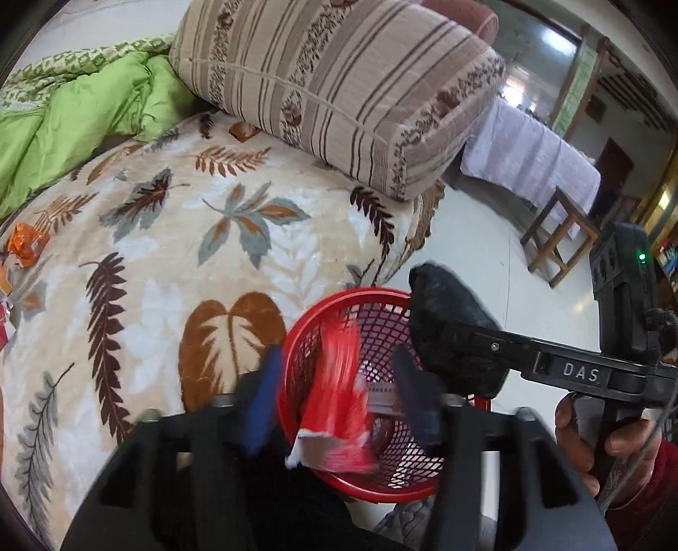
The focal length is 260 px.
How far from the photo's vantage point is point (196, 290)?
224 mm

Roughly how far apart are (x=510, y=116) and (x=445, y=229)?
0.935 meters

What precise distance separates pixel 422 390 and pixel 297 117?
1.587ft

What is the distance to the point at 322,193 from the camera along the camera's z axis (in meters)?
0.379

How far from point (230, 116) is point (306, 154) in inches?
13.30

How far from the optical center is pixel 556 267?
4.491 feet

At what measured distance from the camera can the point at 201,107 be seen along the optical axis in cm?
56.1

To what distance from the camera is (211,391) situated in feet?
0.593

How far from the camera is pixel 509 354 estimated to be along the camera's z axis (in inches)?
4.80

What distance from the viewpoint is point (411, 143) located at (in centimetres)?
30.9

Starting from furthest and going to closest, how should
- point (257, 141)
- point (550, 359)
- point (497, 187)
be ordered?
point (497, 187), point (257, 141), point (550, 359)

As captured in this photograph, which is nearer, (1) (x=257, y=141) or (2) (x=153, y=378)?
(2) (x=153, y=378)

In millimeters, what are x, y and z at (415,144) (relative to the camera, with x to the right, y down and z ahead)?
(106, -188, 309)

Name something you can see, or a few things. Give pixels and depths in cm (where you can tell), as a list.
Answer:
- bed [170,271]: 22.9 cm
- striped cushion [339,89]: 32.5 cm
- orange wrapper [28,246]
- red carton [339,407]
- green quilt [76,110]

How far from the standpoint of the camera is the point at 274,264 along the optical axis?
272 mm

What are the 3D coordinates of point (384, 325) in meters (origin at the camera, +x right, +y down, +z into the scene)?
(0.054, 0.050, 0.298)

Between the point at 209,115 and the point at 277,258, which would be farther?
the point at 209,115

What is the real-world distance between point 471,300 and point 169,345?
24.3 centimetres
